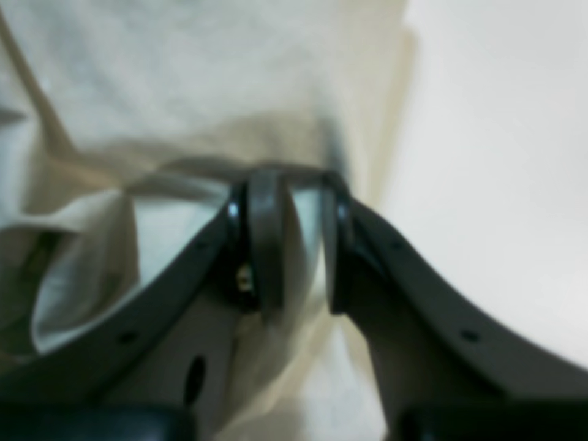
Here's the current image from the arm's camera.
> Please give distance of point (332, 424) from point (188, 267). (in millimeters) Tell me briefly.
It's about 102 millimeters.
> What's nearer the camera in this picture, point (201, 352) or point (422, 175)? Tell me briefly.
Point (201, 352) sits closer.
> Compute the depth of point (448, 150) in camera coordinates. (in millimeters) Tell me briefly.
130 millimeters or so.
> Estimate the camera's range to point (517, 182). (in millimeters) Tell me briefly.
Around 130 millimeters.
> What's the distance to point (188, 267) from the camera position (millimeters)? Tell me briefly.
About 77 millimeters.
